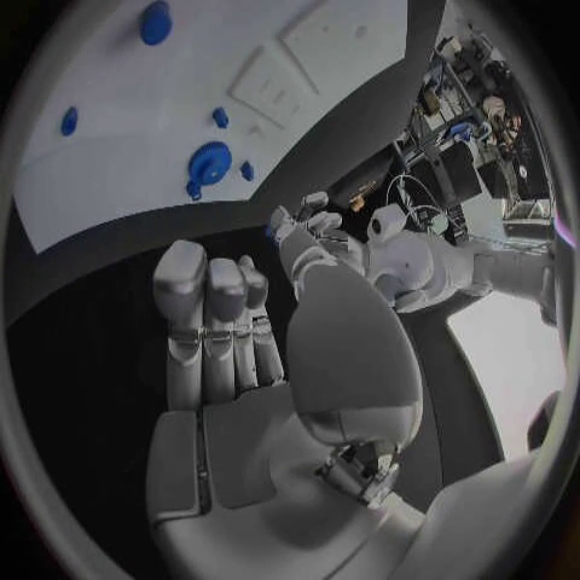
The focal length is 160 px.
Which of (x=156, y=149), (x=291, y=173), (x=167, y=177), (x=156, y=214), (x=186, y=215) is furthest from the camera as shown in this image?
(x=291, y=173)

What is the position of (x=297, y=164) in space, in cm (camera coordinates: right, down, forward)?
(3.0, -23.6, 34.0)

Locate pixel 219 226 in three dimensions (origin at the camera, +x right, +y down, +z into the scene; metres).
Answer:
(-0.170, -0.131, 0.389)

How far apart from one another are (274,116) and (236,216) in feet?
0.855

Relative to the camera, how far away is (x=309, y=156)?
13.03 inches

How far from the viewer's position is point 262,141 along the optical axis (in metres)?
0.208

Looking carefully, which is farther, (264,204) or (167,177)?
(264,204)

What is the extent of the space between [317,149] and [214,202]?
0.244m

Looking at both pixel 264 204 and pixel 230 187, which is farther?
pixel 264 204

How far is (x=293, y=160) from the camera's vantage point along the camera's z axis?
12.23 inches

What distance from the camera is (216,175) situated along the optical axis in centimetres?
18.9

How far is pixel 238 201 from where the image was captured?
1.115 ft

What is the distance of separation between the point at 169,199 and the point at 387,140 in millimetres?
648

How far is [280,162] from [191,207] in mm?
190

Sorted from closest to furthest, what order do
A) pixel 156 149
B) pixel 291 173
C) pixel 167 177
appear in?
pixel 156 149 → pixel 167 177 → pixel 291 173

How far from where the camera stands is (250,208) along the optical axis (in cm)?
41.1

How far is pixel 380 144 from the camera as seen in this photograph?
41.7 centimetres

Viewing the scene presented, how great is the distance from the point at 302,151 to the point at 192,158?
234 mm

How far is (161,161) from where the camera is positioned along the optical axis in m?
0.129

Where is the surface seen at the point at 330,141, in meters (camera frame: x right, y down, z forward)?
(0.104, -0.272, 0.307)

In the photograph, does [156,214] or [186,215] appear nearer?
[156,214]

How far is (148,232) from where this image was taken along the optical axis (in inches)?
8.46

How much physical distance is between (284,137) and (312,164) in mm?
179
